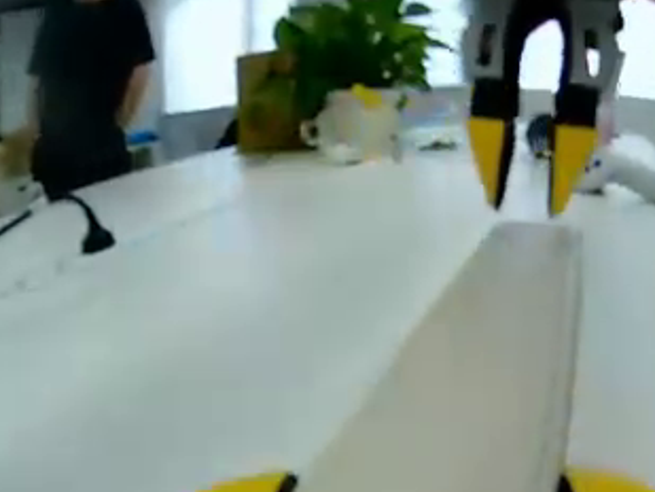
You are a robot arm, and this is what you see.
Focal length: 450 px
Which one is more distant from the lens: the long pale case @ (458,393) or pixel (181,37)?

pixel (181,37)

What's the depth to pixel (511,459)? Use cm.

9.0 cm

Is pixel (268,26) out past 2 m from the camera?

yes

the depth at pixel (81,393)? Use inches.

7.0 in

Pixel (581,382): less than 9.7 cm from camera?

no

